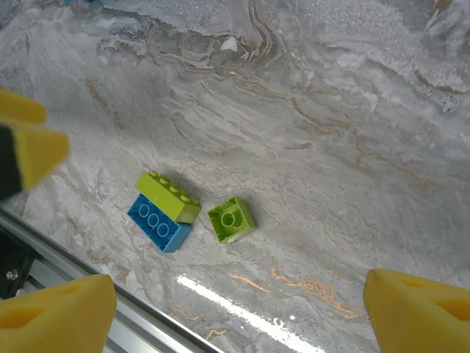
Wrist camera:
The lime green brick at [164, 193] — how long is it?
(1) 70 mm (2) 44 mm (3) 27 mm
1
Width across the lime green brick at [164, 193], please.
(1) 63 mm (2) 42 mm (3) 27 mm
3
Now find how far the blue lego at [167, 233] is from the lime green brick at [164, 193].
(1) 39 mm (2) 21 mm
1
Tell me how far into the scene the lime green brick at [164, 193] sits, measured from the camera.
(1) 592 mm (2) 275 mm (3) 1275 mm
2
